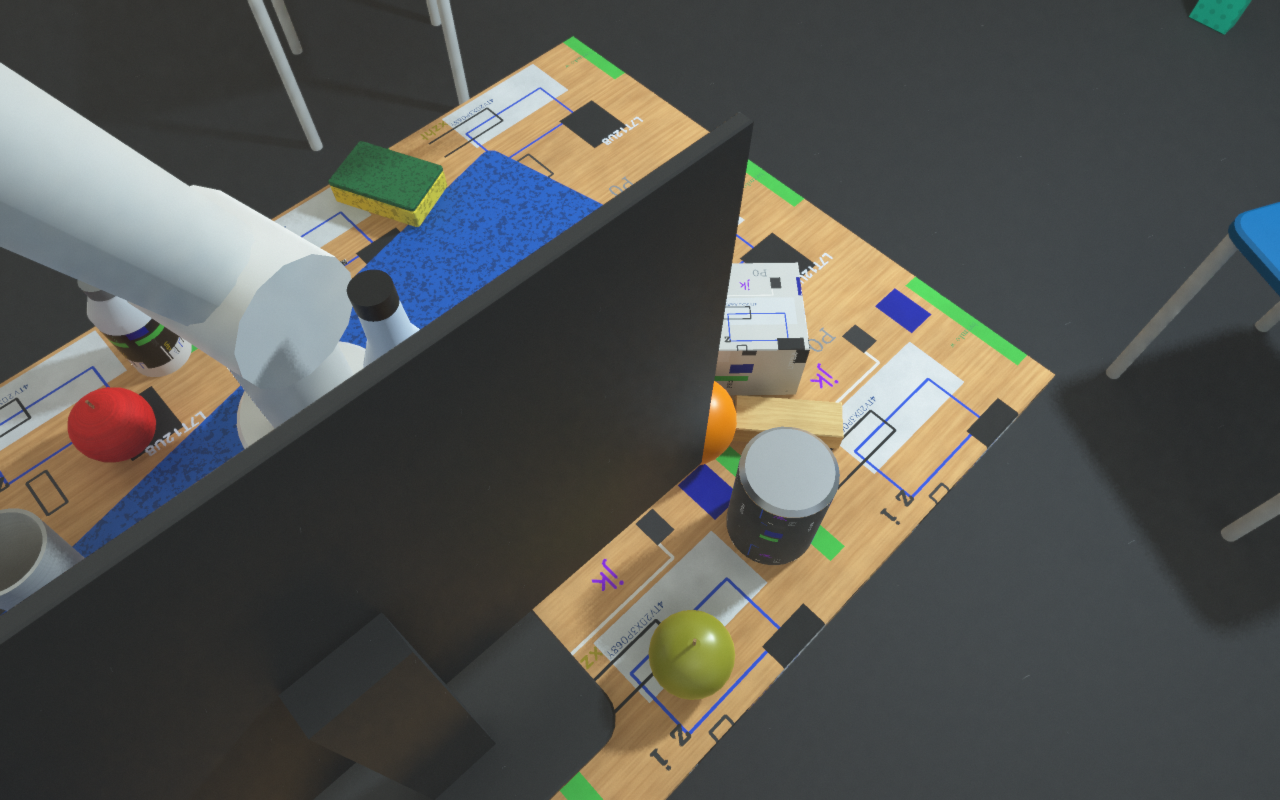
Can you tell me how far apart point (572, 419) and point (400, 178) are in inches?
22.17

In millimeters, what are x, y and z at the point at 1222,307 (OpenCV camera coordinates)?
(1289, -205, 1895)

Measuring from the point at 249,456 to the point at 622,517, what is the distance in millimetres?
328

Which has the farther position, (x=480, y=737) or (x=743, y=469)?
(x=743, y=469)

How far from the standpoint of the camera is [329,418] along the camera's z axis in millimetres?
278

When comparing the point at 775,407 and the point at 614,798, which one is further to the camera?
the point at 775,407

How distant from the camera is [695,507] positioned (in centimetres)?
73.0

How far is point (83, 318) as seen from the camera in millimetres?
1864

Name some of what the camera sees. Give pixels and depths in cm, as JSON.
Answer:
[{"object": "can", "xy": [781, 494], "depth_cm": 61.6}, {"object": "monitor", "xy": [402, 536], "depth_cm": 36.8}]

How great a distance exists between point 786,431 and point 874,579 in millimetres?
1037

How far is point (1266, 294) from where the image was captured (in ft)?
6.277

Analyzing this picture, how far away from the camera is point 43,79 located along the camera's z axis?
7.373ft

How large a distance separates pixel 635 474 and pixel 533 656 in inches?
8.25

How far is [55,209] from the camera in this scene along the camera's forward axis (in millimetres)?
416

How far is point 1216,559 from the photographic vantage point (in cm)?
160.2

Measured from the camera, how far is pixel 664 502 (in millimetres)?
732

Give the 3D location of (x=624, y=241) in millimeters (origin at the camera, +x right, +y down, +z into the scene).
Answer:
(-6, -62, 337)

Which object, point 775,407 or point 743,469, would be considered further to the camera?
point 775,407
